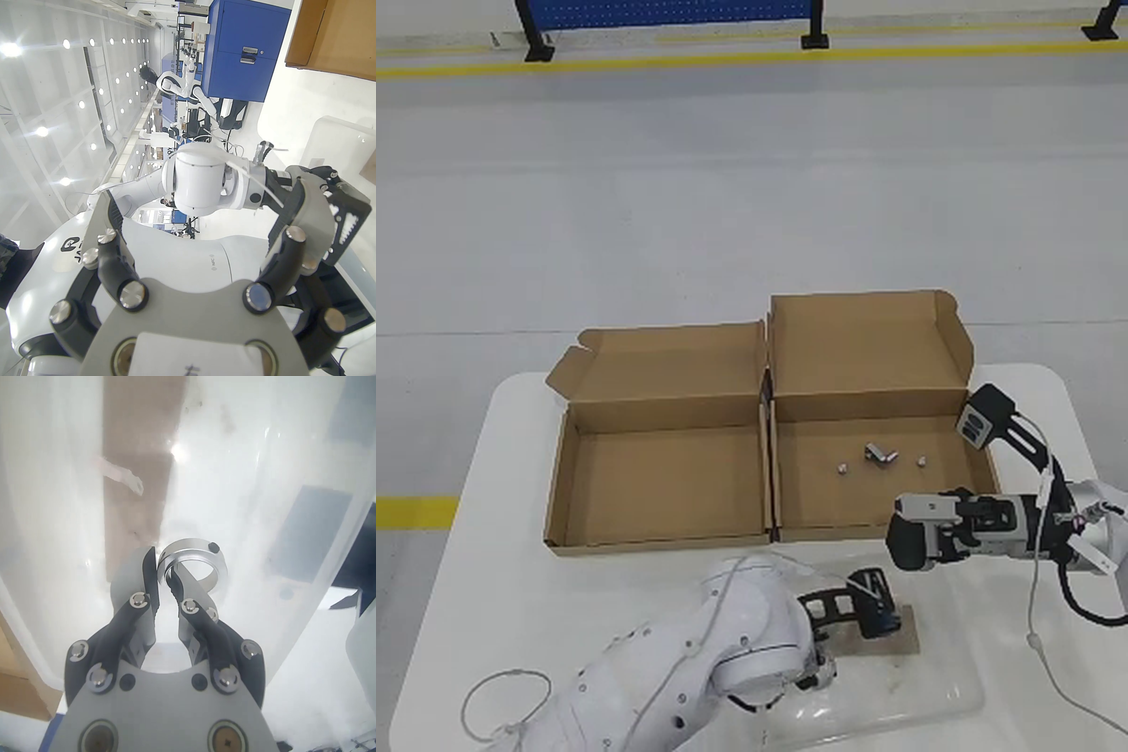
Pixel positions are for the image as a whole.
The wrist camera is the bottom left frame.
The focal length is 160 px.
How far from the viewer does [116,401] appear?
12.3 cm

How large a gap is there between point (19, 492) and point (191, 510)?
0.613 feet

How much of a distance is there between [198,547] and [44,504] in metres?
0.18

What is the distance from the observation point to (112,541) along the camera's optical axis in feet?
0.60

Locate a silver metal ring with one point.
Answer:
(207, 555)

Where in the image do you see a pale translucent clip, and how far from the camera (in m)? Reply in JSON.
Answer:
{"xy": [120, 476], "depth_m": 0.150}

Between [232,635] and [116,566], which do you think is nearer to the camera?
[232,635]

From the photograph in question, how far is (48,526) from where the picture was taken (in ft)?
0.55

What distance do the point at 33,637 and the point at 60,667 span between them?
86 millimetres

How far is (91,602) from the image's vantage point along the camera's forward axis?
221 mm

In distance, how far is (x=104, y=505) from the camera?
16.2cm

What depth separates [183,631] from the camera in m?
0.09

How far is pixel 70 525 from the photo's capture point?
169mm

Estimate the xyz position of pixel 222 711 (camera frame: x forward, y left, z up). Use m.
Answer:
(0.053, -0.010, -0.046)

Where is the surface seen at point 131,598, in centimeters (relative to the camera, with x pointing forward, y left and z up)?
(8.7, 3.3, -2.0)

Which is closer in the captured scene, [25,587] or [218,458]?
[218,458]

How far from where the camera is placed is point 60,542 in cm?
17.7

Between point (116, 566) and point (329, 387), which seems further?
point (116, 566)

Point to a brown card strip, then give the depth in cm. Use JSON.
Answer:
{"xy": [138, 446], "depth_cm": 14.0}

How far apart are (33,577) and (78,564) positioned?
0.07 metres
